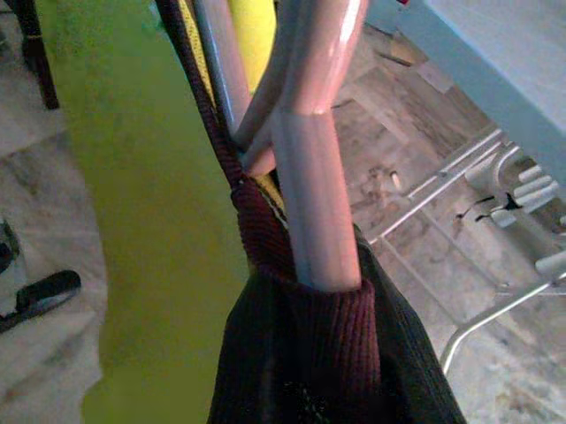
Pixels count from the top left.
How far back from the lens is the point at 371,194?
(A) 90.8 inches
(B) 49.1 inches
B
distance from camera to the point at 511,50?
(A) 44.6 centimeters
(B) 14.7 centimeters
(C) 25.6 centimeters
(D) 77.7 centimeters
A
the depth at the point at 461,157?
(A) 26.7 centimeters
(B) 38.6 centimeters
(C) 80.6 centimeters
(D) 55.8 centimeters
C
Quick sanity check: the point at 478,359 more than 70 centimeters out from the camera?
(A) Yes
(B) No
A
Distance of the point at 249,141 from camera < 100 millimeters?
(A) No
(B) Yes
B
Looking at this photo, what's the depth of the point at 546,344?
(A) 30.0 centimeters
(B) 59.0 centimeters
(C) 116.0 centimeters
C
